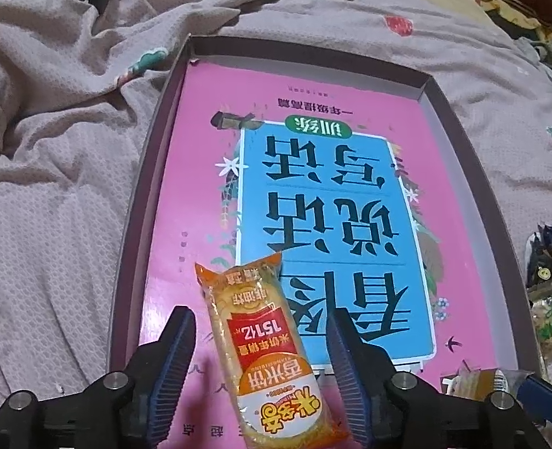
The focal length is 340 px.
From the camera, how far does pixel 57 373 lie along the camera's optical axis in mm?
129

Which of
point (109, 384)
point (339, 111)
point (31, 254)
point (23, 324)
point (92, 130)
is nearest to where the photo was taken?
point (109, 384)

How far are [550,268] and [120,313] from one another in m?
0.28

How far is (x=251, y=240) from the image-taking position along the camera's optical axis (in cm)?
18.6

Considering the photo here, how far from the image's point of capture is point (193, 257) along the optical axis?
0.17m

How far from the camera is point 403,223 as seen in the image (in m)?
0.21

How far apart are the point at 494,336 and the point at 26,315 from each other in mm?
278

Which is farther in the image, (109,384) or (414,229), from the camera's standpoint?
(414,229)

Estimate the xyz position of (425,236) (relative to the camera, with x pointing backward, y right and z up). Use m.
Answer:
(-0.210, 0.100, -0.007)

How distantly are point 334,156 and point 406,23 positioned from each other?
35.0 centimetres

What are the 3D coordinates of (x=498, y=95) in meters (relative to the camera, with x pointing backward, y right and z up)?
(-0.353, 0.296, 0.171)

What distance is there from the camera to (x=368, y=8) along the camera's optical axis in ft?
1.39

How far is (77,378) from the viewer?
0.13 m

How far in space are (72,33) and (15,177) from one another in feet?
0.45

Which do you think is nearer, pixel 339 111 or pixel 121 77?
pixel 121 77

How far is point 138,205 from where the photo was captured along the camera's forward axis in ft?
0.53

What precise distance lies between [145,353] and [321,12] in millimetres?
442

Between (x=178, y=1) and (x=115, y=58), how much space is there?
14.4 centimetres

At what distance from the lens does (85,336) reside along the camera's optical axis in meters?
0.15

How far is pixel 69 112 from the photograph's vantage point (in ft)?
0.67

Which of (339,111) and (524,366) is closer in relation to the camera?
(524,366)

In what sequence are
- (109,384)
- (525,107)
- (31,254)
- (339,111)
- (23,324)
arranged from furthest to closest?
(525,107) → (339,111) → (31,254) → (23,324) → (109,384)

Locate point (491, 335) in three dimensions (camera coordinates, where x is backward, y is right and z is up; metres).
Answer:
(-0.180, 0.142, -0.072)
